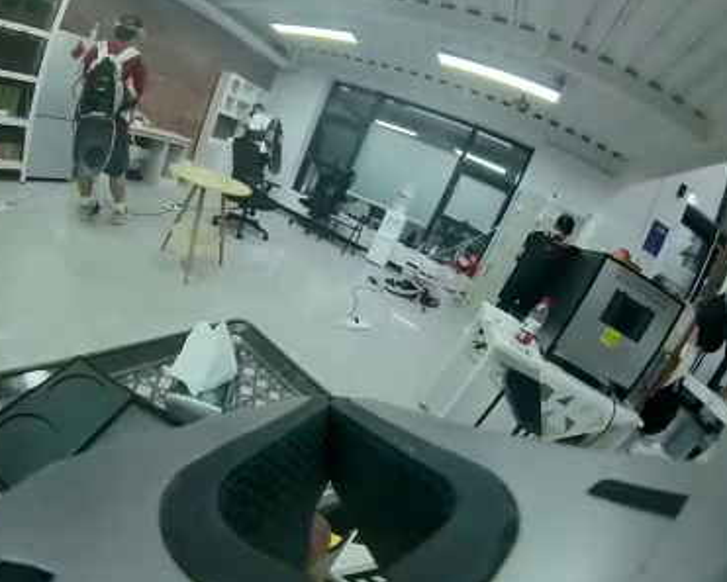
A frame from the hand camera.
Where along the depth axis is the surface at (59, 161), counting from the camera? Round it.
75 in

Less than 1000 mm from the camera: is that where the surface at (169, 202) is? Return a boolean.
false

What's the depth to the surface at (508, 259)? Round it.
154 in

